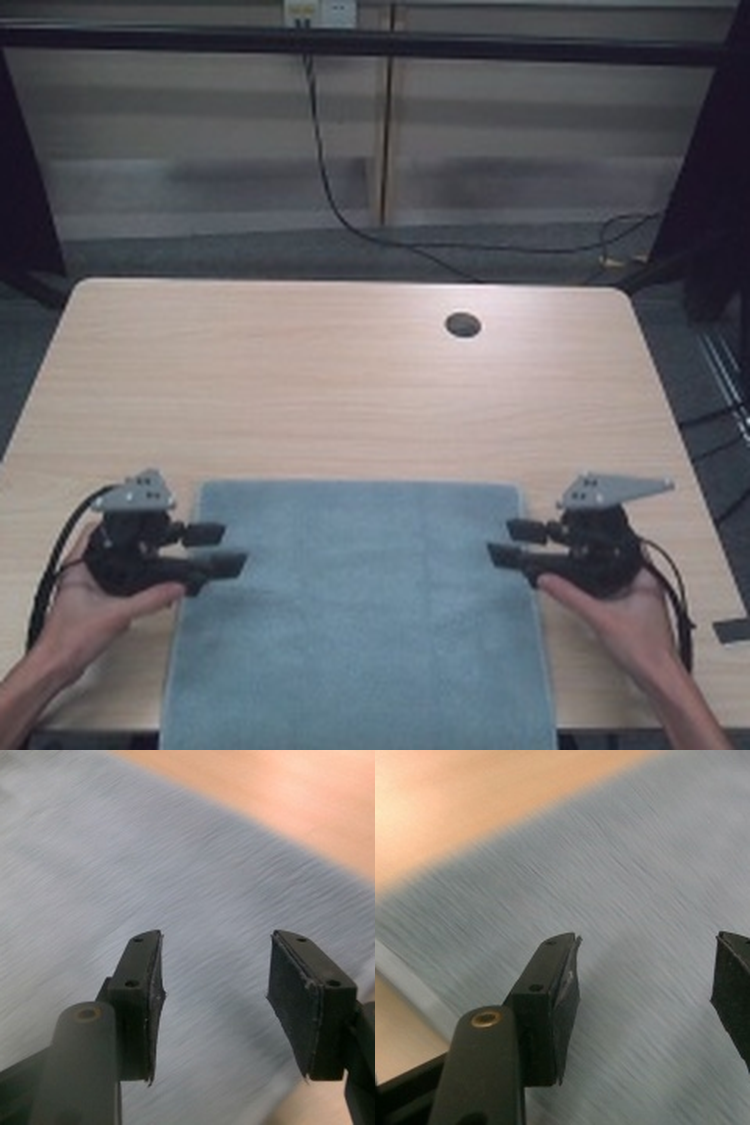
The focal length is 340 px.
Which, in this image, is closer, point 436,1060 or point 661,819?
point 436,1060

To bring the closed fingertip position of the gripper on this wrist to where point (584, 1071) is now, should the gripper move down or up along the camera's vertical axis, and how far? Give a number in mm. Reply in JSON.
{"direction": "down", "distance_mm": 47}

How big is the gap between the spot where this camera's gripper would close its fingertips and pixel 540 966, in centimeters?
4.0

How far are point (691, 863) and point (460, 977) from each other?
166 mm

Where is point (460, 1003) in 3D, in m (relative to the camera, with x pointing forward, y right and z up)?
(0.141, -0.040, -0.026)

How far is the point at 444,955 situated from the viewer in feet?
0.518

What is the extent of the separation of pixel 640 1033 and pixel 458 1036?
106 mm

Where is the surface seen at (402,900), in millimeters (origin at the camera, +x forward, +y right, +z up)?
(169, -73, 17)

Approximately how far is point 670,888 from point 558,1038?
0.157m

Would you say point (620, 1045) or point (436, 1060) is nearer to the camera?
point (436, 1060)

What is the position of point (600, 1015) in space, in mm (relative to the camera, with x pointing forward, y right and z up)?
(159, 18, -36)

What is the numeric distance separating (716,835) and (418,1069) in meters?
0.252

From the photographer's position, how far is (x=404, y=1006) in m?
0.145

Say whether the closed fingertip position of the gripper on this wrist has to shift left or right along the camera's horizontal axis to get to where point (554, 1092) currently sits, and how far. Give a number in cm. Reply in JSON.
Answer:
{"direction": "left", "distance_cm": 3.0}

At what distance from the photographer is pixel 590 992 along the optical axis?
165 mm

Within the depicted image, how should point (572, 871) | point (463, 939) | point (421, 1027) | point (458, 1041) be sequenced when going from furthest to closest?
point (572, 871), point (463, 939), point (421, 1027), point (458, 1041)

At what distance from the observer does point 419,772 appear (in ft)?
0.784

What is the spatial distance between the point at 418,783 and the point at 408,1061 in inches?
6.92

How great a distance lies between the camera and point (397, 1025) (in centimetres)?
14.7

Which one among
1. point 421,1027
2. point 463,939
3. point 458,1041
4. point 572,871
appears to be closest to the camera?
point 458,1041

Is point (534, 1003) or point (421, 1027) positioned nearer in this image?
point (534, 1003)

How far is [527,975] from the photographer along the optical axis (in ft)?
0.274

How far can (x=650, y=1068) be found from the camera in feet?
0.481

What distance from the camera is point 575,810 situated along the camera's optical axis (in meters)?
0.231

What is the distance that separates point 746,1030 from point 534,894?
0.137 m

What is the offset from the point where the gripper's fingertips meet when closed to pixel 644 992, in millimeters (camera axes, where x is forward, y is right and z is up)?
(57, 15, -20)

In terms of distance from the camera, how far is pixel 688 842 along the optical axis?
236mm
